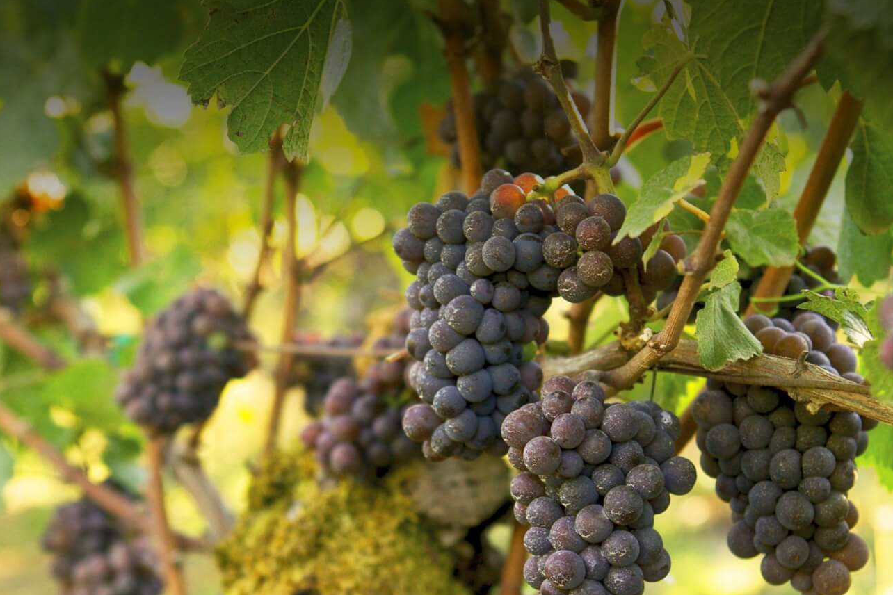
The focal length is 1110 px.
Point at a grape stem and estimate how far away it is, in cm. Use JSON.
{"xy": [720, 216], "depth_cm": 39.6}
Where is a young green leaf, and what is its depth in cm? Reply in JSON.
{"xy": [724, 330], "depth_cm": 44.0}
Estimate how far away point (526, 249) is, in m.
0.44
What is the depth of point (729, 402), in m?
0.47
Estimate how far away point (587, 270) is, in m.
0.43
